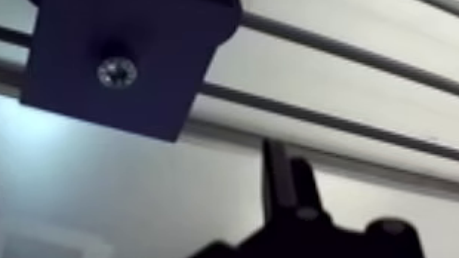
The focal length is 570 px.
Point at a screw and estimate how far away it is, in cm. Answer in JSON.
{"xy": [117, 70], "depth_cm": 22.7}
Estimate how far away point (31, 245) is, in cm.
38.9
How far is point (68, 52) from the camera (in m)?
0.23
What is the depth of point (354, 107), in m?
0.35
